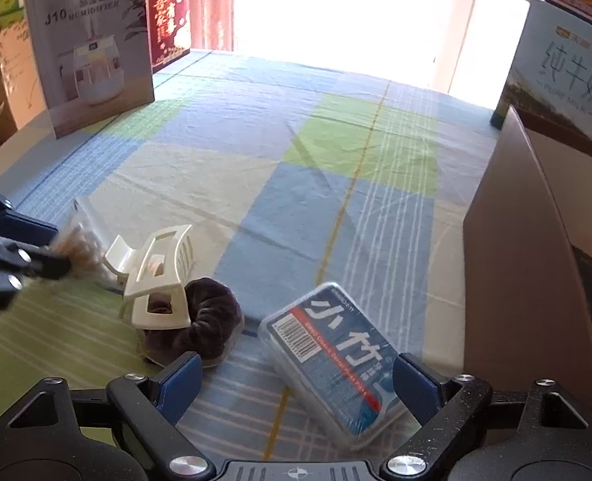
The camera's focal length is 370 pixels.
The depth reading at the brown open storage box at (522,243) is 17.0 cm.
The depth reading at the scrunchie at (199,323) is 18.9 cm.
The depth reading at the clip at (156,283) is 18.1 cm.
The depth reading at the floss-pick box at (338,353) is 18.4 cm.
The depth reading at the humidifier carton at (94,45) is 32.0 cm.
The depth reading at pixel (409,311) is 24.1 cm.
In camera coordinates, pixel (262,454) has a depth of 17.1 cm.
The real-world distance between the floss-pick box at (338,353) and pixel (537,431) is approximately 13.1 cm.
